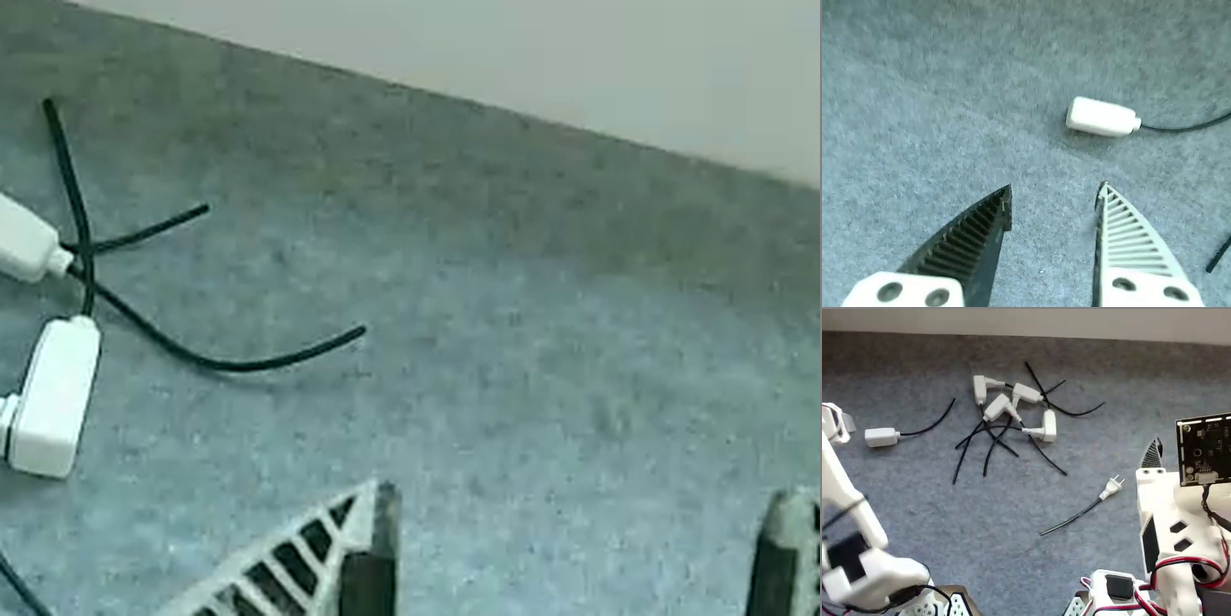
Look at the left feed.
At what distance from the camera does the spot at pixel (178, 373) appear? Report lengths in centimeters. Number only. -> 43
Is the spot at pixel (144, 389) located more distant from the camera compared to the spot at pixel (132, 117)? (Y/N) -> N.
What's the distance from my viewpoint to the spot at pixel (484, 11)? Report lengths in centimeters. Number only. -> 52
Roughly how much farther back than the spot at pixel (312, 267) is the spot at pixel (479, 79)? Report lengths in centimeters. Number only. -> 8
